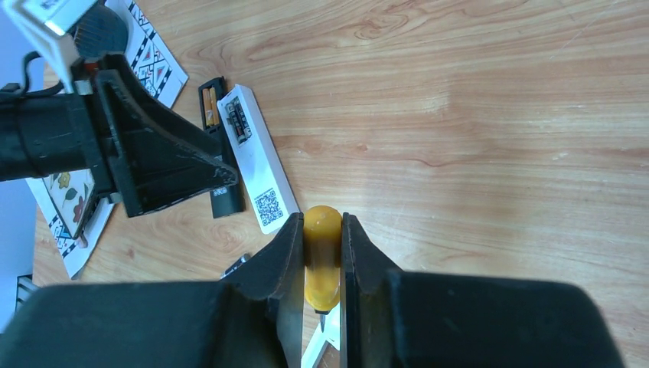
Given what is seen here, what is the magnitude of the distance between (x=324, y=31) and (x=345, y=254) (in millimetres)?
254

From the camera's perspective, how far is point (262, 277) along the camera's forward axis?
0.08 m

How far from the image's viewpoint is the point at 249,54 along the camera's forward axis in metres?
0.35

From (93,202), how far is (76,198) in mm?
47

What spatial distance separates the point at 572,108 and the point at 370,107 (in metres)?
0.13

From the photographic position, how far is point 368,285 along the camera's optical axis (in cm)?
7.0

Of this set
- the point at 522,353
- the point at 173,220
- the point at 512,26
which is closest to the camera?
the point at 522,353

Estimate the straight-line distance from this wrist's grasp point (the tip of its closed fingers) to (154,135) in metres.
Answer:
0.15

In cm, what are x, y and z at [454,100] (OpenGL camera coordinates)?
(9.6, 5.9, -23.6)

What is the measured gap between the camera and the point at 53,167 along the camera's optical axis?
0.749 ft

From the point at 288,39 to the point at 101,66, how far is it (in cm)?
16.1

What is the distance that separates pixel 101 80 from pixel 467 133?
0.788ft

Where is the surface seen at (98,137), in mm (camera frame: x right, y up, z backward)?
(-153, 31, -223)

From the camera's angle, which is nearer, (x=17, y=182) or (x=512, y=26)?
(x=512, y=26)

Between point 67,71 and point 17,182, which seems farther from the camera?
point 17,182

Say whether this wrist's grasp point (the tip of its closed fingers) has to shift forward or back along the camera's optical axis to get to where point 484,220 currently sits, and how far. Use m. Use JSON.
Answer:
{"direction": "forward", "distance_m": 0.074}

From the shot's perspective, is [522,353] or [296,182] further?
[296,182]

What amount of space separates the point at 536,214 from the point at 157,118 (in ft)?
1.02

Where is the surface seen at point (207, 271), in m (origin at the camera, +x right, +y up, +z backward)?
(-0.128, -0.101, -0.369)

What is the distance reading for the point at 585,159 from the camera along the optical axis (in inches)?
7.69

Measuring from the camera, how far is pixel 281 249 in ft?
0.32

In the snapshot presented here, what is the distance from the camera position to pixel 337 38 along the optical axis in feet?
0.95

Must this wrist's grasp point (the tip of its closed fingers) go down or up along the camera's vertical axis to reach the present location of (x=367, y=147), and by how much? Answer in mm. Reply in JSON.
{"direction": "up", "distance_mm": 46}

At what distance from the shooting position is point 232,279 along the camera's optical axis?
0.08 m

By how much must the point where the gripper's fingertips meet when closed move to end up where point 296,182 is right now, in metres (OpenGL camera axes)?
(-0.017, 0.018, -0.158)

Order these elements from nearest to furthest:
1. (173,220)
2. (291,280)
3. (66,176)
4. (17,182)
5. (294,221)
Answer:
1. (291,280)
2. (294,221)
3. (173,220)
4. (66,176)
5. (17,182)

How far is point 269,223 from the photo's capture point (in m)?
0.30
